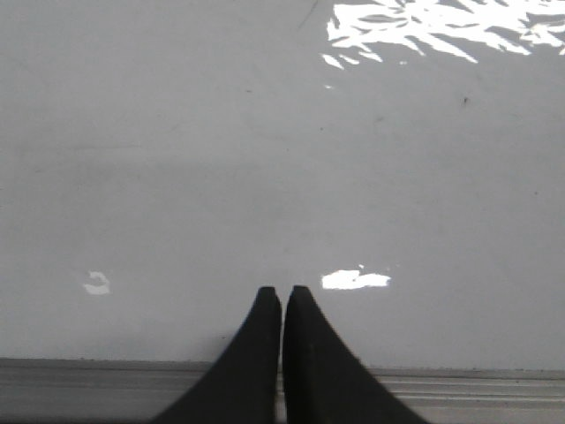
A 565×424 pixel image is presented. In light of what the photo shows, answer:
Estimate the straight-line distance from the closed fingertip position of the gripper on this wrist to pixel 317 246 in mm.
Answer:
47

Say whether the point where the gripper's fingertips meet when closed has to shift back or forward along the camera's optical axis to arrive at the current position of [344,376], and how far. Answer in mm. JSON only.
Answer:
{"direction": "back", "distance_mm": 43}

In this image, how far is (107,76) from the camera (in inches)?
6.62

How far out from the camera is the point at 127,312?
0.159 meters

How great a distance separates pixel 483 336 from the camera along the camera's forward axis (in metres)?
0.154

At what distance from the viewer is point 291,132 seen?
0.164 meters

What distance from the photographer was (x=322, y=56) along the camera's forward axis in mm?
166

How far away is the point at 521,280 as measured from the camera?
6.11 inches

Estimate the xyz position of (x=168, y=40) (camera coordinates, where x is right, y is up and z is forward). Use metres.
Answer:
(-0.044, 0.059, 0.169)

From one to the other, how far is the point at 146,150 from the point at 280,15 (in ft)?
0.239

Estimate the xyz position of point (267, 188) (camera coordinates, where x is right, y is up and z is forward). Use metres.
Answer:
(-0.006, 0.002, 0.162)

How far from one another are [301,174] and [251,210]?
0.023 m

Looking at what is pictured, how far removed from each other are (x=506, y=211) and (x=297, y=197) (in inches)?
2.96

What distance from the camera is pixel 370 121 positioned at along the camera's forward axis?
0.535ft

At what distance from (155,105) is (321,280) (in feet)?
0.298

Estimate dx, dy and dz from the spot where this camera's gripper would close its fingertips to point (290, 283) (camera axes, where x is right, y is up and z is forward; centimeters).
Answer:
(0.3, 0.0, 4.3)

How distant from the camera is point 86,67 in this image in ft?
0.554

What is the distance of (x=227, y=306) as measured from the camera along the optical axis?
0.520 feet

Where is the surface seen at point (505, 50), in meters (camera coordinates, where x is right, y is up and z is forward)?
(0.083, 0.053, 0.163)

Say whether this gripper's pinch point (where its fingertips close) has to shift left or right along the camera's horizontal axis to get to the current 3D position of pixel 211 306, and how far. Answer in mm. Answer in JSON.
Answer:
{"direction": "left", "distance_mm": 26}

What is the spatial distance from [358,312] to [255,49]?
0.346ft
